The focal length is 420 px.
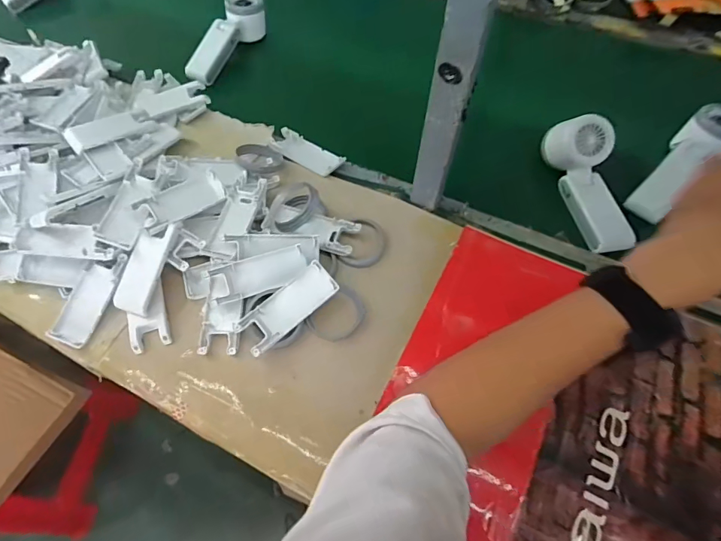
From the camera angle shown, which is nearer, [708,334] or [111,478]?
[708,334]

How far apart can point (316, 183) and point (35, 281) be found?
1.079ft

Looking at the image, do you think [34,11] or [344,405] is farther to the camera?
[34,11]

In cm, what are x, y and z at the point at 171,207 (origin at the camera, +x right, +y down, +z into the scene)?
(-20.6, -6.8, 43.5)

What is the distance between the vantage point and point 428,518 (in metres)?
0.228

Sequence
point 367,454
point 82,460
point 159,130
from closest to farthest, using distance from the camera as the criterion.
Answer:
1. point 367,454
2. point 159,130
3. point 82,460

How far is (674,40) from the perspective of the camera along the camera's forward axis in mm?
657

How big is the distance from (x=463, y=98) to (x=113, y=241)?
1.191 feet

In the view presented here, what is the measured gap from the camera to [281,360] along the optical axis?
0.411 metres

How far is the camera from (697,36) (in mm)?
640

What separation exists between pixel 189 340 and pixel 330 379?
15.0cm

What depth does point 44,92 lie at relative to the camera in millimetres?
528

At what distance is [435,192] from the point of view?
1.531 ft

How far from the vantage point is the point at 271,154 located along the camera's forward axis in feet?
1.717

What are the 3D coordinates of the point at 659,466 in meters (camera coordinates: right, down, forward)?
(0.251, 0.166, 0.379)

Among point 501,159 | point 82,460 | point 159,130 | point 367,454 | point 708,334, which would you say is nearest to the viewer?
point 367,454

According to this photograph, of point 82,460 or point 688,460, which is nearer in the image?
point 688,460

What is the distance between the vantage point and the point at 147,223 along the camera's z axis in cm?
42.5

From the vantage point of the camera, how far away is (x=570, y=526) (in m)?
0.356

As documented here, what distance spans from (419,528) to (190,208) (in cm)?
37.1

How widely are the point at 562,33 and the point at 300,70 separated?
0.416m

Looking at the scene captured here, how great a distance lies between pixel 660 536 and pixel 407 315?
263 mm

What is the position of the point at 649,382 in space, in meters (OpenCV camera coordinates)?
(0.263, 0.103, 0.410)
